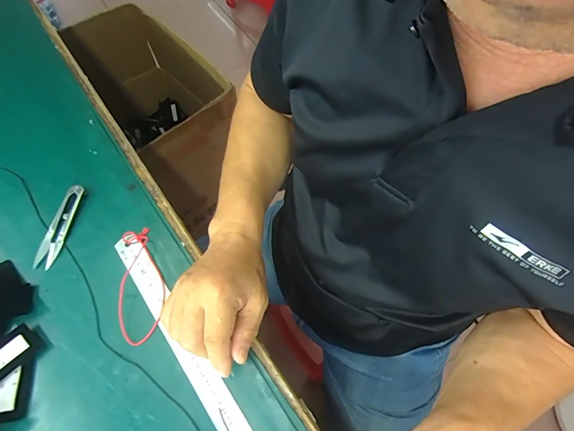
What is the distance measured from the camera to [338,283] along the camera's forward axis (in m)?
0.396

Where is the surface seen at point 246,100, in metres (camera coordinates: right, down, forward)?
(-0.051, -0.144, 0.421)

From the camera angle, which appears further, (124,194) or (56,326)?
(124,194)

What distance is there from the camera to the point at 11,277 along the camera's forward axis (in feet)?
1.210

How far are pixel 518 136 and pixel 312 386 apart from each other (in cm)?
107.9

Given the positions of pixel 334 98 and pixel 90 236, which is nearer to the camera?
pixel 334 98

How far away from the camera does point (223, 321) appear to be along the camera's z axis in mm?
296

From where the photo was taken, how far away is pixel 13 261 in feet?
1.235

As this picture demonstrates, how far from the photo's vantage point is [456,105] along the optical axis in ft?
0.615

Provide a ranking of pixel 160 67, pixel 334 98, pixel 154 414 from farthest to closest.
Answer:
pixel 160 67, pixel 154 414, pixel 334 98

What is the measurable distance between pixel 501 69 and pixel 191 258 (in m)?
0.334

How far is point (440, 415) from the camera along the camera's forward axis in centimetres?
29.5

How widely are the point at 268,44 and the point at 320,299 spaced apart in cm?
32.3

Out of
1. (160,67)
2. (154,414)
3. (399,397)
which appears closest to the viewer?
(154,414)

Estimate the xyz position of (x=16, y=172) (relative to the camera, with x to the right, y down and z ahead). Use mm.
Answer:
(-348, -56, 432)

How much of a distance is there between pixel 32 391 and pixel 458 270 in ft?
1.324

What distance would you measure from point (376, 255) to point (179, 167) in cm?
60.7

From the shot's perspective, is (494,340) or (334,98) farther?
(494,340)

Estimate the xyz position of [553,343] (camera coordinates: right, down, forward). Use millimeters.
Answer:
(248, 119, 313)

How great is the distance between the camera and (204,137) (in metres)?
0.808

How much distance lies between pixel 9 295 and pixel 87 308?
8.4 centimetres

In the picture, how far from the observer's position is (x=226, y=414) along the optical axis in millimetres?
322

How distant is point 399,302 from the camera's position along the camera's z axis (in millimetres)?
341
